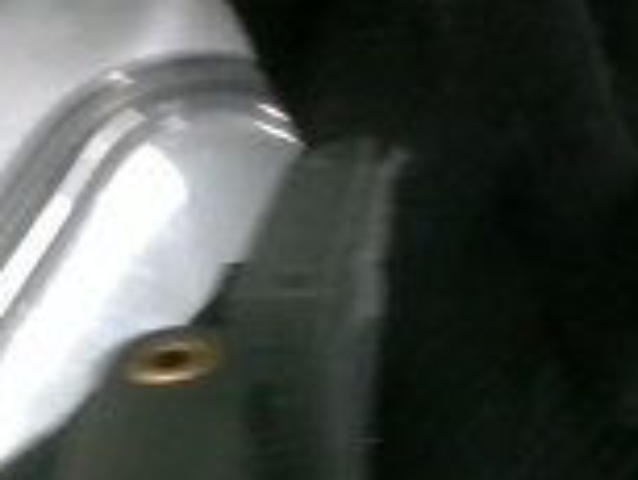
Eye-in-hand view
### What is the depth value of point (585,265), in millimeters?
93 millimeters

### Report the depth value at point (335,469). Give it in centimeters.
7.8 centimeters

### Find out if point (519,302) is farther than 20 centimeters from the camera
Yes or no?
no

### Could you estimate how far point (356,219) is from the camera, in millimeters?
85 millimeters

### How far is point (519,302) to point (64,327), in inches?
2.8 inches

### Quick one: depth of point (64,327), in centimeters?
13.6 centimeters

